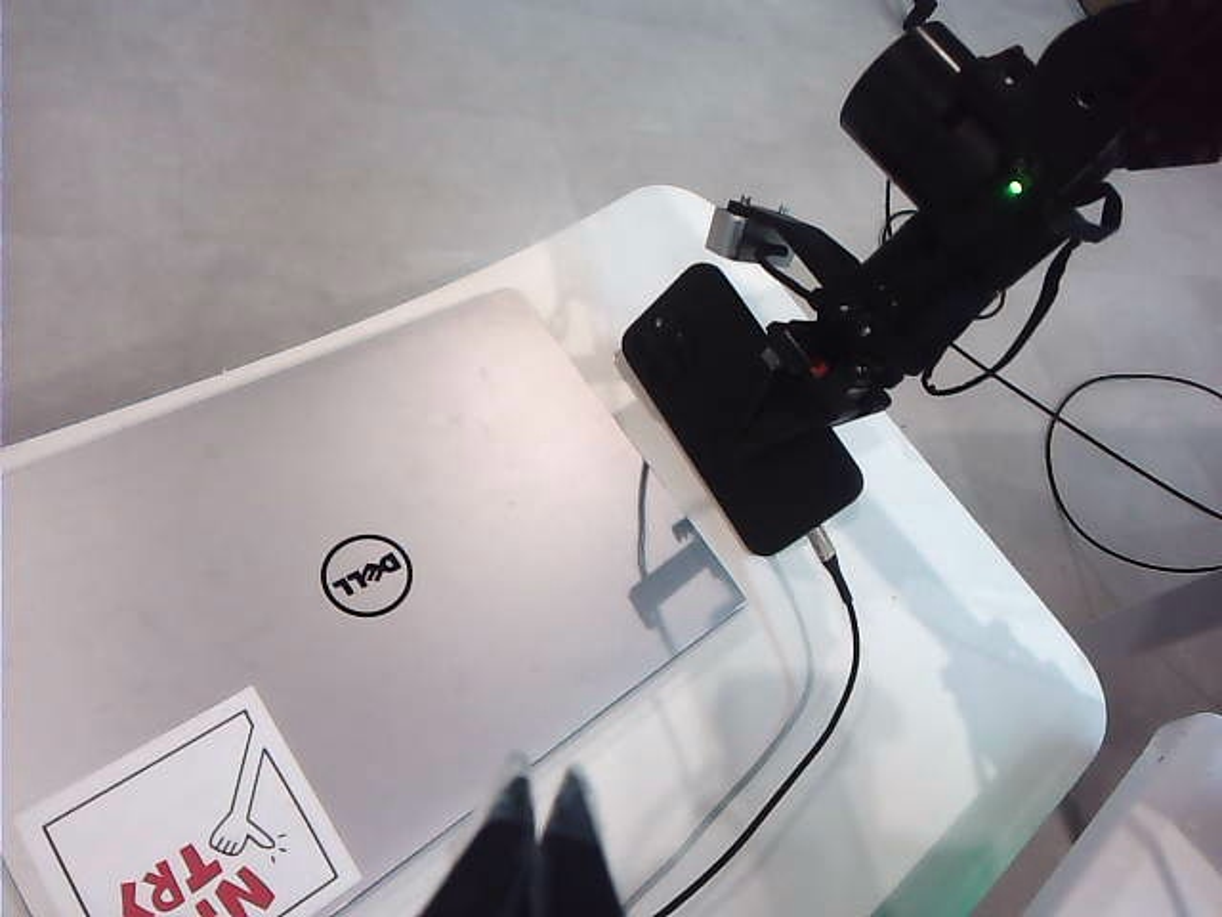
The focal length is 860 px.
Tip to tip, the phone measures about 16 cm.
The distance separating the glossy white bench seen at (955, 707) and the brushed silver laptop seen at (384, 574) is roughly 33 cm.
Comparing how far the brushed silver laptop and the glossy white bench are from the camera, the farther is the glossy white bench.
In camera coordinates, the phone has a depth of 50 cm.
